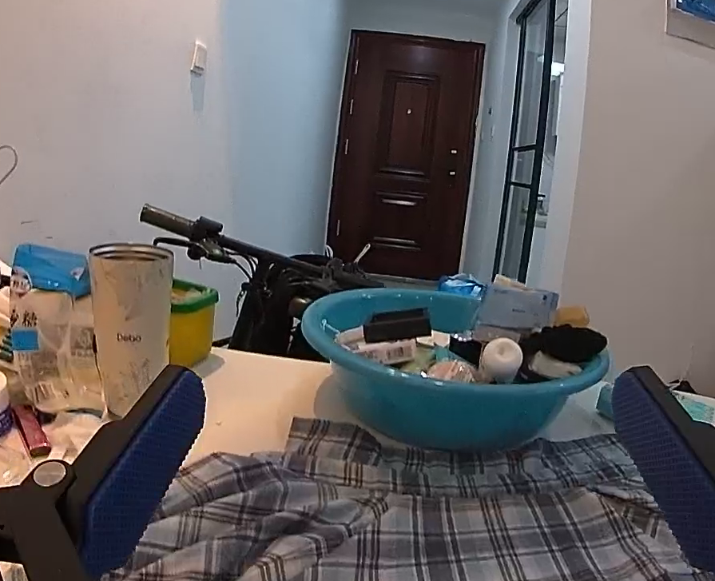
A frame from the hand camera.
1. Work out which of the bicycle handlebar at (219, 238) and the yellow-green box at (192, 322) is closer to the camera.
The yellow-green box sits closer.
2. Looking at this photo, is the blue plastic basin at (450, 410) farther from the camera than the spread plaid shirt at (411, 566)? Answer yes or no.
Yes.
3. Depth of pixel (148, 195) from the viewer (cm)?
The camera is 121.8 cm from pixel (148, 195).
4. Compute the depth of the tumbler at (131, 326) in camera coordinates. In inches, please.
The camera is 15.7 in from the tumbler at (131, 326).
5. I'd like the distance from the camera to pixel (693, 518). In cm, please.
Depth: 6.6 cm.
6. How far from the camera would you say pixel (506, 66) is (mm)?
3148 mm or so.
